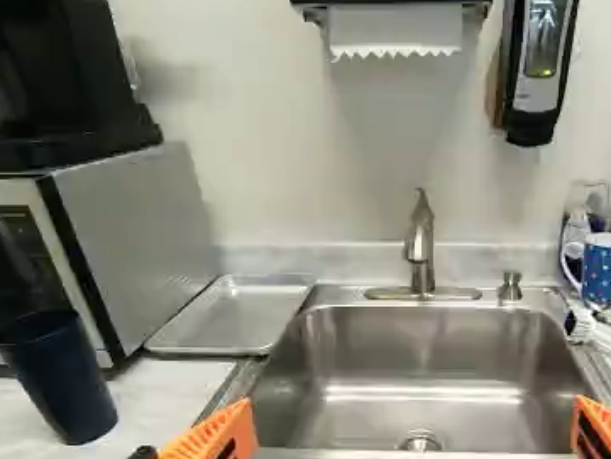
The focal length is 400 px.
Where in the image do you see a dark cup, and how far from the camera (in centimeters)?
[56,383], 53.9 centimeters

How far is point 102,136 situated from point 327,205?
41.9 centimetres

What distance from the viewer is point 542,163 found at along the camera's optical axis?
810mm

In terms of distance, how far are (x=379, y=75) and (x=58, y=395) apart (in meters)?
0.745

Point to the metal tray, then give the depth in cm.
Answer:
[234, 317], 85.9 cm

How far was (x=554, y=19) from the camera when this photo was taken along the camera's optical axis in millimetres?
662

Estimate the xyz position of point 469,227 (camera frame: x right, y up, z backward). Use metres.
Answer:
(0.373, 0.011, -0.893)

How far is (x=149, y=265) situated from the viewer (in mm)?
786

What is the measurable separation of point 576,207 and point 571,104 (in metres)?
0.202

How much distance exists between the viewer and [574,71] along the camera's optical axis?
2.422 feet

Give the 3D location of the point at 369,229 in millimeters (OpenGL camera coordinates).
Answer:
(149, 1, -957)

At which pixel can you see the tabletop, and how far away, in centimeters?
[165,400], 63.1 centimeters

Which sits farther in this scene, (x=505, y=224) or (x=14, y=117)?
(x=505, y=224)

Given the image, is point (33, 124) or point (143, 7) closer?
point (33, 124)

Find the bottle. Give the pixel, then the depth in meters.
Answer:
[588, 209], 0.761 meters

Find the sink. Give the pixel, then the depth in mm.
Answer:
(420, 375), 831 mm

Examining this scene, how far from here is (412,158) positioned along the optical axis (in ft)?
2.907

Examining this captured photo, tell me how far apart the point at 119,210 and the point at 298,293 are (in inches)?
14.58

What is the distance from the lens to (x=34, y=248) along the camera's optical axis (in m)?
0.635

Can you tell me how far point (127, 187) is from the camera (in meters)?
0.754

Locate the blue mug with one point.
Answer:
(605, 275)

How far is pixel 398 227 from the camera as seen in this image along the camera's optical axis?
0.938 m

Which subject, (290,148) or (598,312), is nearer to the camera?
(598,312)
